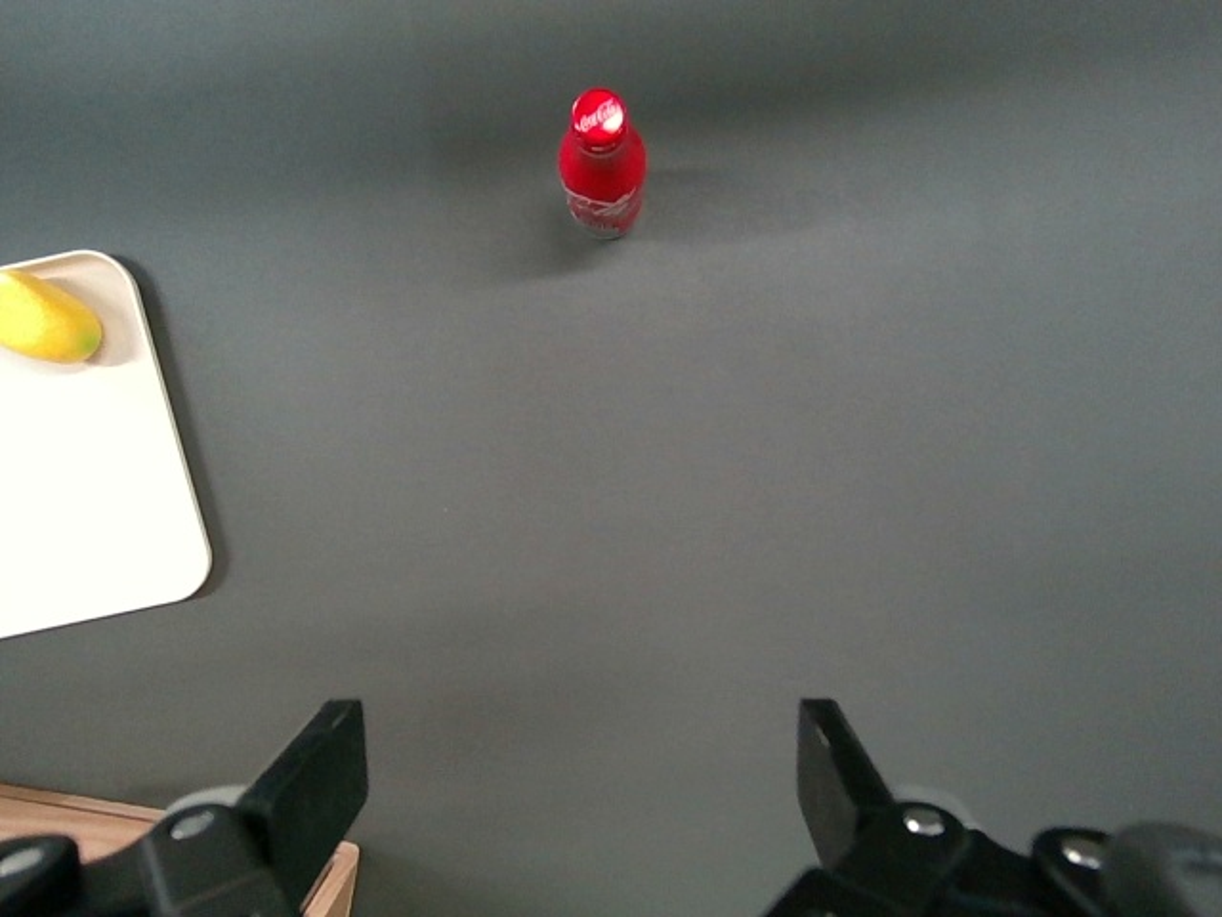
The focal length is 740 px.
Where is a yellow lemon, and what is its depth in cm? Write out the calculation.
Pixel: (48, 323)
Edges: (34, 355), (57, 287)
Span in pixels = sqrt((57 - 34)^2 + (355 - 287)^2) = 72 px
True span ≈ 5.1 cm
Distance from the camera = focal length * true span / span in pixels = 740 * 5.1 / 72 = 52.4 cm
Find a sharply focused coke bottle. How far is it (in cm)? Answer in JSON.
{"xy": [600, 148], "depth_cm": 36.8}
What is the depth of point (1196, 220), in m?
0.548
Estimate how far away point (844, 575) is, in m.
0.570
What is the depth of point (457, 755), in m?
0.580
